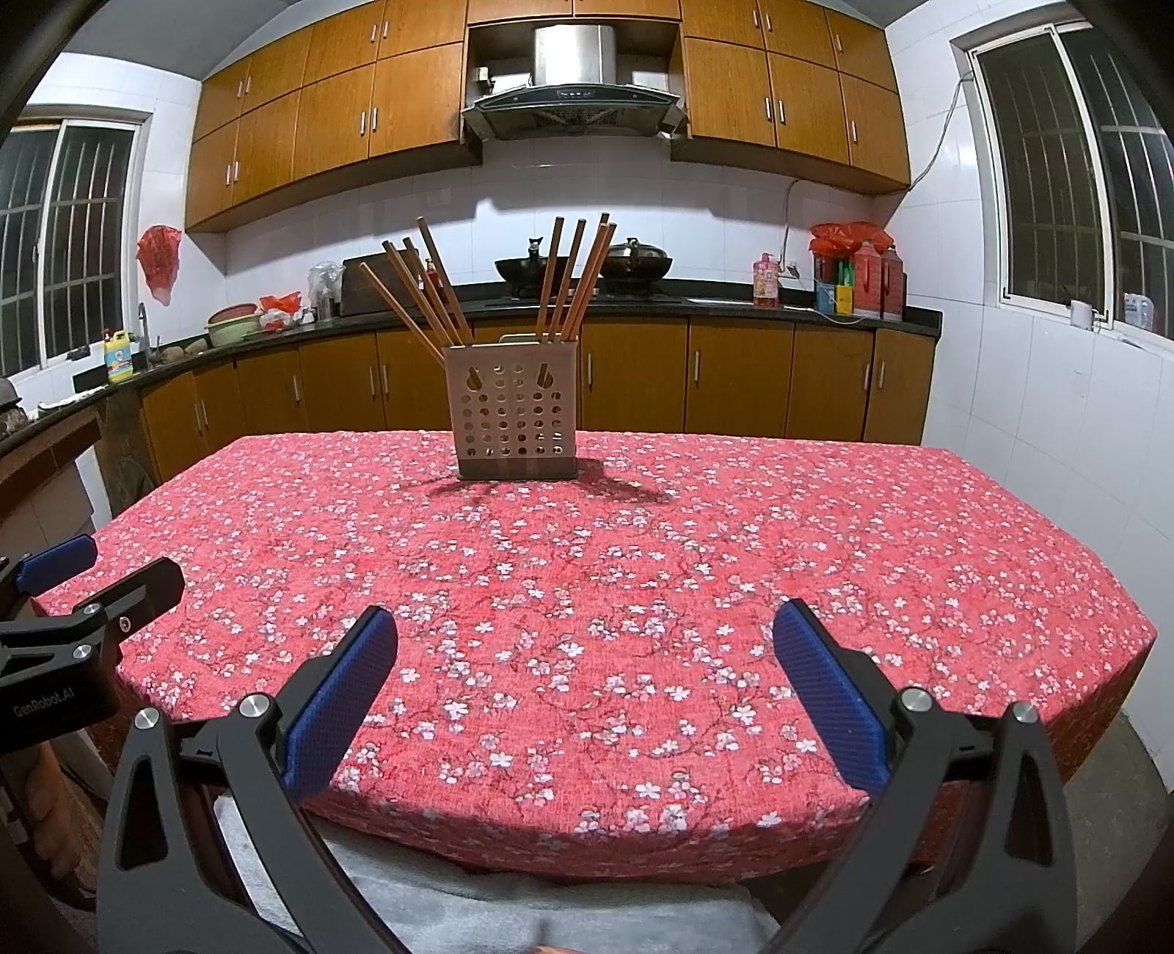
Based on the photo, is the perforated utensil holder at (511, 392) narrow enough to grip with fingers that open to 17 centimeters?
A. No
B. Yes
B
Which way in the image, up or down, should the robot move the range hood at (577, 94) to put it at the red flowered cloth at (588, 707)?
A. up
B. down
B
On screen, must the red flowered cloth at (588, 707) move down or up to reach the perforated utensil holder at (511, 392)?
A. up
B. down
A
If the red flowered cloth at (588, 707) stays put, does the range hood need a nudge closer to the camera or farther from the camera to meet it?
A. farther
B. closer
B
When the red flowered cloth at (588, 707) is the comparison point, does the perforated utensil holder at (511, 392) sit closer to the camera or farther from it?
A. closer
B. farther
B
